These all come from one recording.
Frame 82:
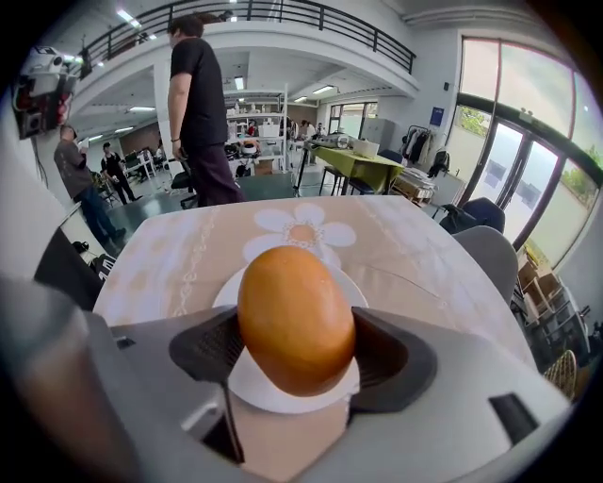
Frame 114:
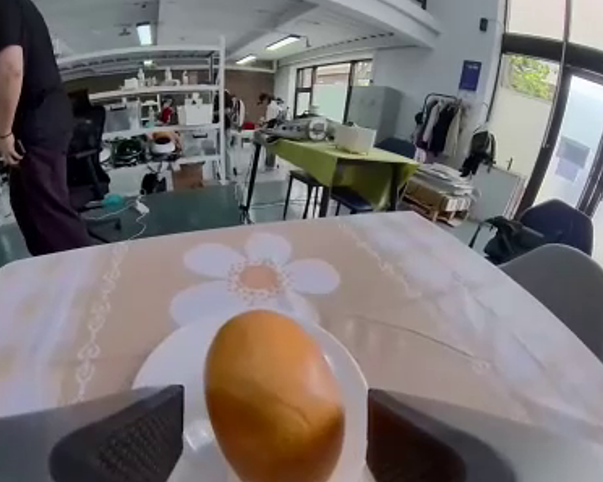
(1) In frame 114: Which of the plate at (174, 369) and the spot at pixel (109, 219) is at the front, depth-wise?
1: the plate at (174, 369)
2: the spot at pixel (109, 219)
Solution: 1
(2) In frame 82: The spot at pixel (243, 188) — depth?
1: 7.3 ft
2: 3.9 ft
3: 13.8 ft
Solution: 1
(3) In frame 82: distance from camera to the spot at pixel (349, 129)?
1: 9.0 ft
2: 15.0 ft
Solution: 2
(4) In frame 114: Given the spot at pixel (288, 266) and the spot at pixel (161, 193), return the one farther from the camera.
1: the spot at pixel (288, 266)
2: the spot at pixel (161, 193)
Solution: 2
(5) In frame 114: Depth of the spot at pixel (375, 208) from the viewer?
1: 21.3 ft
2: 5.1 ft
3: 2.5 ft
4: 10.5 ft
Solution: 2
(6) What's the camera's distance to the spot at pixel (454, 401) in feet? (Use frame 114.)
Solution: 0.5 ft
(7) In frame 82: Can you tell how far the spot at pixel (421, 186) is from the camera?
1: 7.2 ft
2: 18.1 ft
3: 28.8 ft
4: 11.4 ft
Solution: 1
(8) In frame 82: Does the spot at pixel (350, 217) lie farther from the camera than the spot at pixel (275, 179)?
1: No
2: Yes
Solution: 1
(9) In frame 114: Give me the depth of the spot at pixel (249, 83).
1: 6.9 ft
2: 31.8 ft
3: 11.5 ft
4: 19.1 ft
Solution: 4
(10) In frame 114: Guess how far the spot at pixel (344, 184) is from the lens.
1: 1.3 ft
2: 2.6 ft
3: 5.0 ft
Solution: 3
